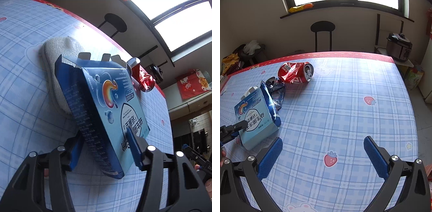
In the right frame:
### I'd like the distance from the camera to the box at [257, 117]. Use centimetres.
19.8

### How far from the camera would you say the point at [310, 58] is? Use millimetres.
365

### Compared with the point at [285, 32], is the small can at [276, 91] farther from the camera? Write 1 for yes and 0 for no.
0

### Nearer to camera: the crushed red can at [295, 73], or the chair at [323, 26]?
crushed red can

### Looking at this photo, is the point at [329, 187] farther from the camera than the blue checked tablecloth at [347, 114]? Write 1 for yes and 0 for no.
0

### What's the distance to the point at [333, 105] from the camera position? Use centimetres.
23.5

